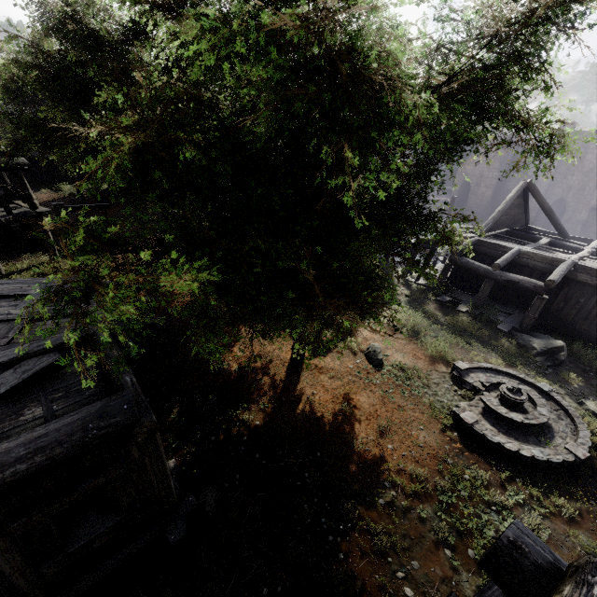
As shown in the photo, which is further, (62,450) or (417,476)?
(417,476)

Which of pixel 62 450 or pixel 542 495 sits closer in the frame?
pixel 62 450

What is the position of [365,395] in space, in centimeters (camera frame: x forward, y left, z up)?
(1004, -224, -328)

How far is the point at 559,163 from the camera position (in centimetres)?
3603

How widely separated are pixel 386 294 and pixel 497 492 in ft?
22.3

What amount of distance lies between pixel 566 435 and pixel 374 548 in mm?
7075

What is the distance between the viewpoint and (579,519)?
7219mm

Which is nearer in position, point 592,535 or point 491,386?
point 592,535

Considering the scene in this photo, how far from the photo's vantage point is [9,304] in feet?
22.6

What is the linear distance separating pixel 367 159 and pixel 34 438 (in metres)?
6.31

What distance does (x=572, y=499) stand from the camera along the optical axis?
763 cm

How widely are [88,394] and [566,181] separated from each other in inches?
1954

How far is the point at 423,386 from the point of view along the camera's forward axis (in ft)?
35.1

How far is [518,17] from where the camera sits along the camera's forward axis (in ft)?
13.1

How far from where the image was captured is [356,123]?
2.88 meters

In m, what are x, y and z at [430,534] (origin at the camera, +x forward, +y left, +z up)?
(6.59, -2.91, -5.22)

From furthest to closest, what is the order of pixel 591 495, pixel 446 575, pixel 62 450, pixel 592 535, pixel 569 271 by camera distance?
pixel 569 271, pixel 591 495, pixel 592 535, pixel 446 575, pixel 62 450

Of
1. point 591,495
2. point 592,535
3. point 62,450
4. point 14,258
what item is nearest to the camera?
point 62,450

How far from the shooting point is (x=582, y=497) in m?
7.71

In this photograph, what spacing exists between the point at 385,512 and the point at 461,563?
1.63m

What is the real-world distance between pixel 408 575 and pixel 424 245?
1620 cm

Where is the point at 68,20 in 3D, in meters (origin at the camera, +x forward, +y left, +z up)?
(9.71, 7.48, 9.06)

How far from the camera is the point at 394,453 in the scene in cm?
824
